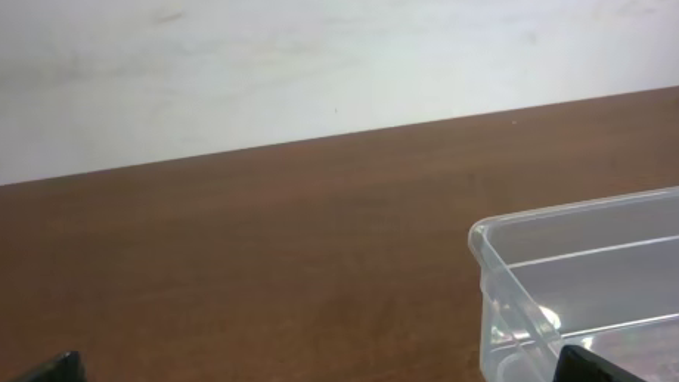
Of the point at [344, 99] and the point at [666, 180], the one nearer the lens is the point at [666, 180].
From the camera's viewpoint, the farther of the point at [245, 348] and the point at [318, 75] is the point at [318, 75].
Weighing the point at [337, 235] against the point at [607, 313] for camera distance, the nearer is the point at [607, 313].
The distance of the point at [337, 235] from the point at [344, 99] is about 24.1 cm.
From the lens, the point at [89, 266] is about 41.6 cm away.
The vector from the point at [666, 180] to the point at [607, 313] has a length of 24.7 cm.
